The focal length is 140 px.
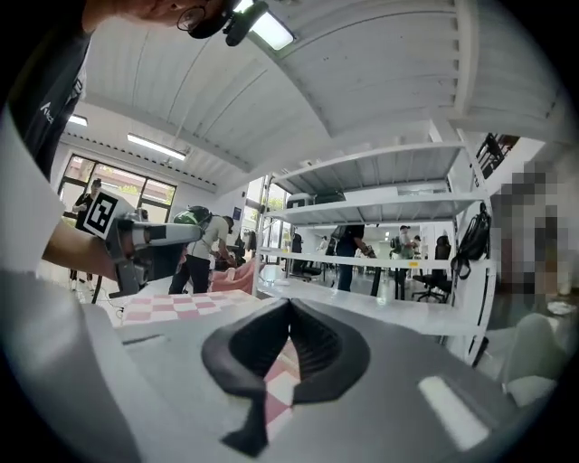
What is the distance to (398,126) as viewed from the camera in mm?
1272

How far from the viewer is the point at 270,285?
4.759 ft

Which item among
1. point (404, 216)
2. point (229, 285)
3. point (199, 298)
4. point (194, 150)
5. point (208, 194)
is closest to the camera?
point (199, 298)

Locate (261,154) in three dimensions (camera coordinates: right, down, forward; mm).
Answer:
(-627, -1598, 2661)

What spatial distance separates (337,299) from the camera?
3.930 ft

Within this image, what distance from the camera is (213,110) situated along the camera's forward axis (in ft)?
5.076

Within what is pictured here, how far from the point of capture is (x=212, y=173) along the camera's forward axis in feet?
11.246

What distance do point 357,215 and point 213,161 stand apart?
3.391 m

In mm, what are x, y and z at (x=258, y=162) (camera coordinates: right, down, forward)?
(-743, -1546, 2928)

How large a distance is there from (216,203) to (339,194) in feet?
13.910

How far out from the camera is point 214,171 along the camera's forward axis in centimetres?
334.3

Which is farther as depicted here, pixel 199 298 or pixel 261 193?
pixel 261 193

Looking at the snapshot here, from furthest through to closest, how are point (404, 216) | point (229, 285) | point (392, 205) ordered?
1. point (229, 285)
2. point (404, 216)
3. point (392, 205)

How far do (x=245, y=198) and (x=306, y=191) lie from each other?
12.656 feet

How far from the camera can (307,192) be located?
1.861m

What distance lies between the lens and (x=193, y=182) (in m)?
3.577

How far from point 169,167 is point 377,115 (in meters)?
4.994

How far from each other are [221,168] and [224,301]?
3.575 metres

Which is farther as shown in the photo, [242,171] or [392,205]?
[242,171]

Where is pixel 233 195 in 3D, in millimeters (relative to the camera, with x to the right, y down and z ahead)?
(-2073, -1225, 4717)

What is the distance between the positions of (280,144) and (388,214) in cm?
222.7

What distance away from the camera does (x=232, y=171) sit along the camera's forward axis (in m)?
3.361

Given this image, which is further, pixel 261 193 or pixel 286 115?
pixel 261 193
